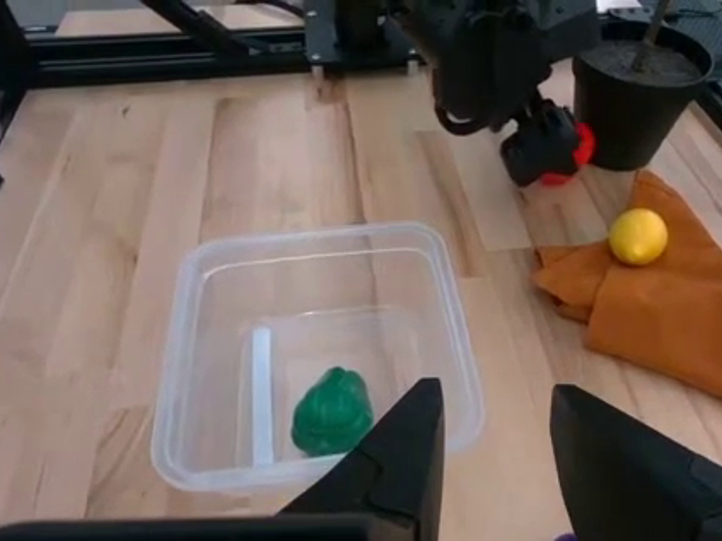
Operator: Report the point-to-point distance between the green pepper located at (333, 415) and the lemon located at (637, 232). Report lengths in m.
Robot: 0.271
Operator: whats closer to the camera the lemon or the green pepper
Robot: green pepper
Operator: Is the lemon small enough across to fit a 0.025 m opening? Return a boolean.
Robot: False
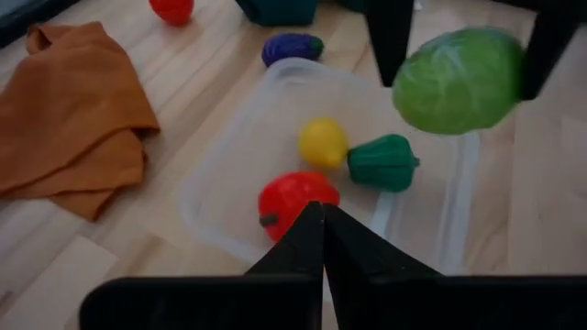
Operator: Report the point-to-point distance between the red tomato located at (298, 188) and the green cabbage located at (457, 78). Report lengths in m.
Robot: 0.123
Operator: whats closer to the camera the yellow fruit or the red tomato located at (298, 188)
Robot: red tomato
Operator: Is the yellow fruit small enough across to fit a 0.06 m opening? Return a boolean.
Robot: True
